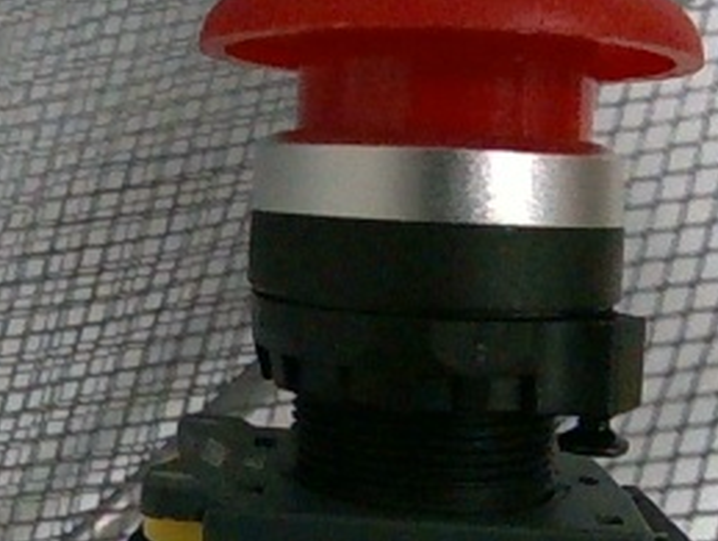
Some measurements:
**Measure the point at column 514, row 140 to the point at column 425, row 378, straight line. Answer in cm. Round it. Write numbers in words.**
two centimetres

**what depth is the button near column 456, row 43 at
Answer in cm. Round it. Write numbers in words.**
eight centimetres

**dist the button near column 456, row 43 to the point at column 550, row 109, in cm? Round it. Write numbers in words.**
one centimetre

